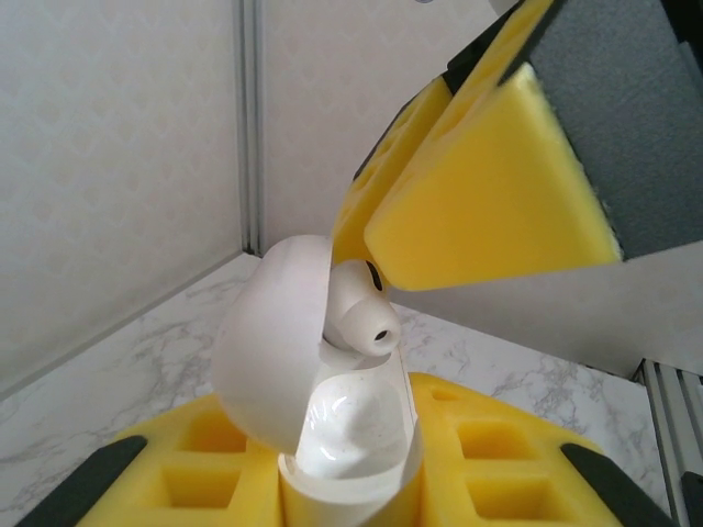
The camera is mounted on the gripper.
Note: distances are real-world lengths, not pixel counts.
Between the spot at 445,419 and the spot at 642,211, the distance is 44 mm.
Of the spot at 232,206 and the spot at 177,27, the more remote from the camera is the spot at 232,206.
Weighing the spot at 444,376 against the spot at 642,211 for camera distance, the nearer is the spot at 642,211.
